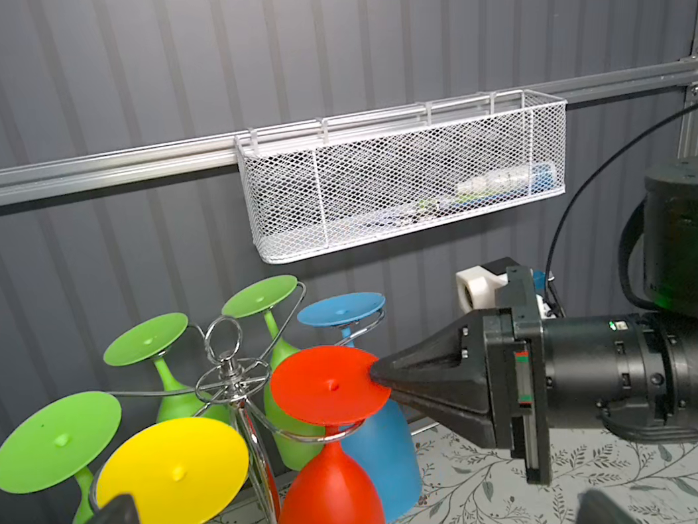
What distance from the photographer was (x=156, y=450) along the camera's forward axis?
0.257 metres

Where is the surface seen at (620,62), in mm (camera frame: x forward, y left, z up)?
(693, -426, 293)

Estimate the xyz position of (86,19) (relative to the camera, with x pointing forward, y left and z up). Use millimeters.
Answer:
(459, 267, 231)

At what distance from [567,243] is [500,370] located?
63.2 cm

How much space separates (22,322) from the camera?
520 mm

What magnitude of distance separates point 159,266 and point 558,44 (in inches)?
24.53

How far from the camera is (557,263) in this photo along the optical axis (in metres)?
0.773

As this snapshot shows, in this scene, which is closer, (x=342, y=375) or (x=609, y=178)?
(x=342, y=375)

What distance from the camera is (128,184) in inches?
20.26

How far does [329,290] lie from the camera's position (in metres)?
0.644

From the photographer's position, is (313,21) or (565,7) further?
(565,7)

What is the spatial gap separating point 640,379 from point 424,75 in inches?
18.69

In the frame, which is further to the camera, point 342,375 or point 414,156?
point 414,156

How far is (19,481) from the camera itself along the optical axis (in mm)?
273

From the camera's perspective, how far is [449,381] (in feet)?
0.787

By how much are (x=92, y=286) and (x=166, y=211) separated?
0.120 m

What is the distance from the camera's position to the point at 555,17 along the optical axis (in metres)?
0.630

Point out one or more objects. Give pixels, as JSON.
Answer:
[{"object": "chrome wine glass rack", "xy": [224, 340]}]
